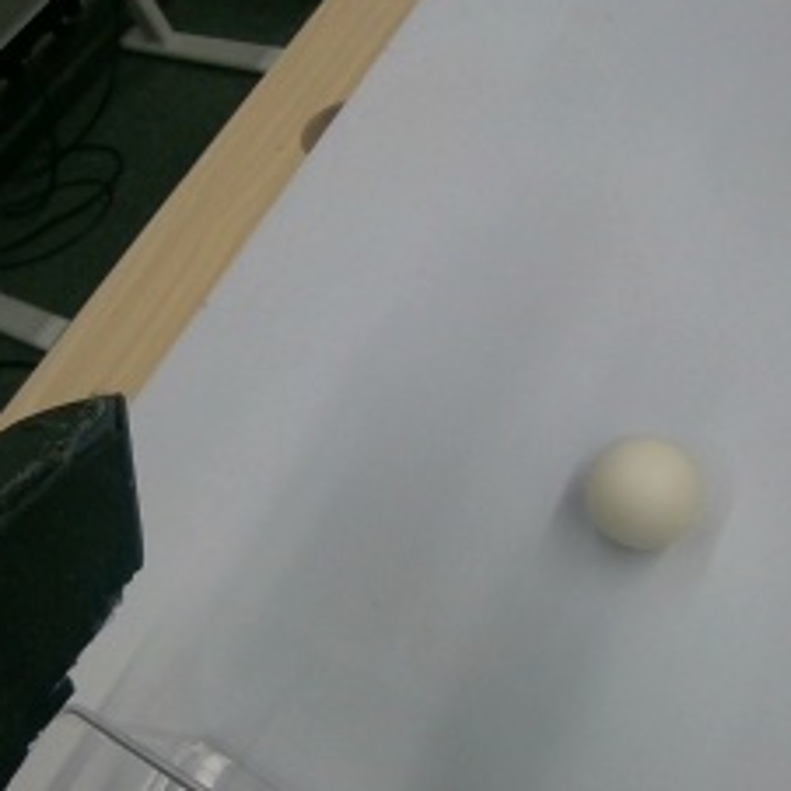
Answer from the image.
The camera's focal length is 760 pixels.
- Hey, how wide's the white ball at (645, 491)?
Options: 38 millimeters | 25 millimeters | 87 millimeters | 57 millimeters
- 38 millimeters
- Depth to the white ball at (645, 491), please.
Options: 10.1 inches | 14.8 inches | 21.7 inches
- 10.1 inches
